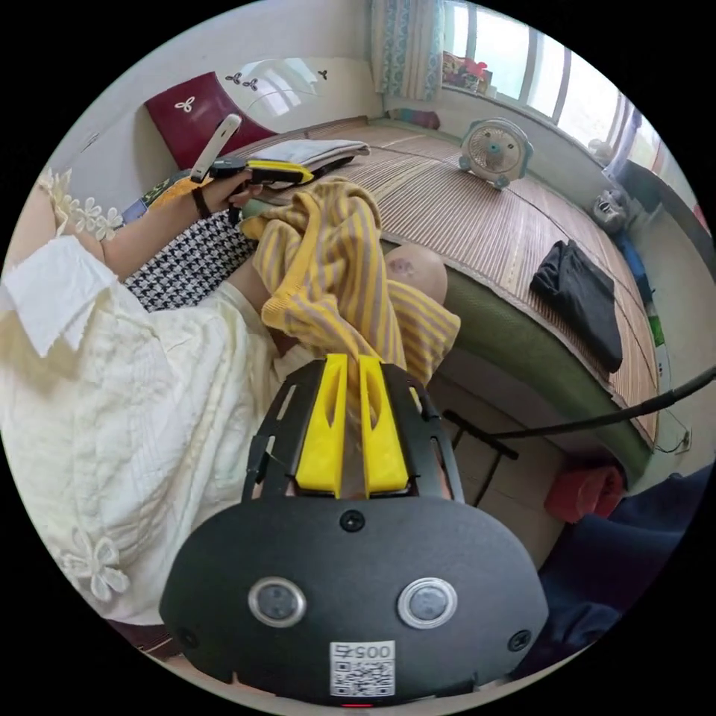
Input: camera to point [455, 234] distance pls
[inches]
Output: Point [455, 234] sits about 17.6 inches away.
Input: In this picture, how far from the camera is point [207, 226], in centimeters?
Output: Around 43.6 centimeters.
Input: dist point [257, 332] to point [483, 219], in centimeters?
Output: 67.9 centimeters
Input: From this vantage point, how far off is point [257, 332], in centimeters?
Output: Close to 32.0 centimeters.
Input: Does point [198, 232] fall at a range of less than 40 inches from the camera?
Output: Yes
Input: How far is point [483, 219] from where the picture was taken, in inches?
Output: It's about 18.9 inches away.
